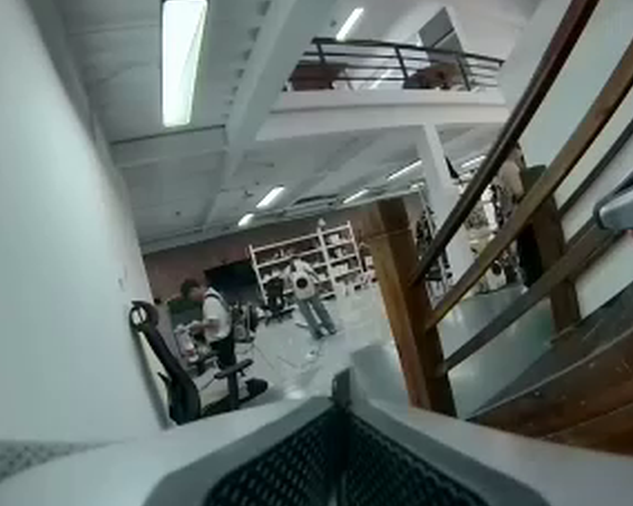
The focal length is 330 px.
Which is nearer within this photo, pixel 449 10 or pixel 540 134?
pixel 540 134

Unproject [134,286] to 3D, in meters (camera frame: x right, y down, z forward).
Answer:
(-1.416, 0.267, 2.467)

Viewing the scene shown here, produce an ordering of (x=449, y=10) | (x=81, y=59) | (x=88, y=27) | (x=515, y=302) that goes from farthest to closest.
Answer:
(x=449, y=10)
(x=81, y=59)
(x=88, y=27)
(x=515, y=302)

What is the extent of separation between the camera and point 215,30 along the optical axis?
175.5cm

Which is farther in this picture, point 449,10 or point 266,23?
point 449,10

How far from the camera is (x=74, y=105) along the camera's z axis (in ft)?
4.749

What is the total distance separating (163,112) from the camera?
6.198 ft

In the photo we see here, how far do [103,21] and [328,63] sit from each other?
310.2 centimetres

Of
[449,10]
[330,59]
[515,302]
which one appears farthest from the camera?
[449,10]

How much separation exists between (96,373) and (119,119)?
7.215 ft

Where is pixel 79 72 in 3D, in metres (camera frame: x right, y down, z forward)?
(-1.431, -1.061, 1.637)

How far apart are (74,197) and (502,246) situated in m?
1.626

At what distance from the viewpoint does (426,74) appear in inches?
182.46

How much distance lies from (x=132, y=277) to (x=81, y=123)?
1253mm

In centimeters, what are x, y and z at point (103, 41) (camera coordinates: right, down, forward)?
(-119.7, -116.0, 151.2)

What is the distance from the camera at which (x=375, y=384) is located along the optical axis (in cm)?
268.6

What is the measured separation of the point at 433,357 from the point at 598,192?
1.543 meters

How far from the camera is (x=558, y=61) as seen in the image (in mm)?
645

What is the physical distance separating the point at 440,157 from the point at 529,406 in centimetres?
360.9

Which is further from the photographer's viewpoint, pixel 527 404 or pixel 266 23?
pixel 266 23

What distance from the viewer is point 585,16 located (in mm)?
549

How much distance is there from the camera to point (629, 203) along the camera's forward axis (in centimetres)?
20.1

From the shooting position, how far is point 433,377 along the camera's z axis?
4.668 feet
